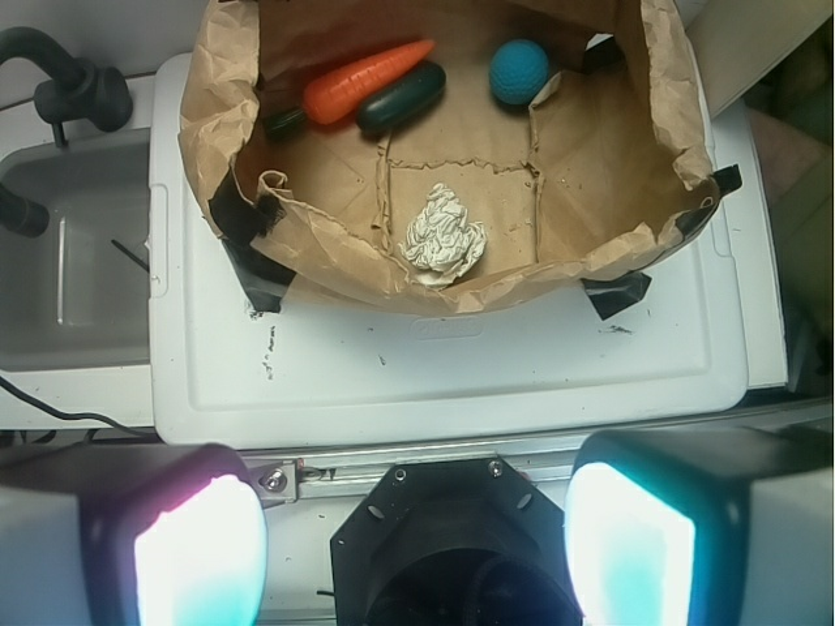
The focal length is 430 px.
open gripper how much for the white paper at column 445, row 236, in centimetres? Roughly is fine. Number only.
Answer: 5
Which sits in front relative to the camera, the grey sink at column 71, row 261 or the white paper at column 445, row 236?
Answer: white paper
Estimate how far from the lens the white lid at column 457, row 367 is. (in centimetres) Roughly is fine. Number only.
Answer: 29
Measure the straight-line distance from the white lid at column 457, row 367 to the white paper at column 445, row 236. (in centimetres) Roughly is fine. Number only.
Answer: 9
